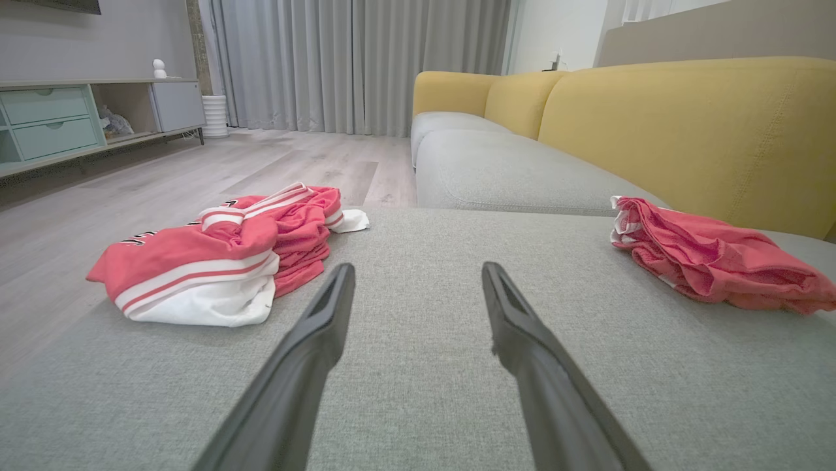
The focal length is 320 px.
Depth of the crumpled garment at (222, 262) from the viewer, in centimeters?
The camera is 24.1cm from the crumpled garment at (222, 262).
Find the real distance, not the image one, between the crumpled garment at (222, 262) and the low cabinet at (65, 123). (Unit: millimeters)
Just about 2166mm.
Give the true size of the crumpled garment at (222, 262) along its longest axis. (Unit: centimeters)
Somewhere around 25.2cm.
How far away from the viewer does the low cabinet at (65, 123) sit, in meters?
The camera is 1.504m from the low cabinet at (65, 123).
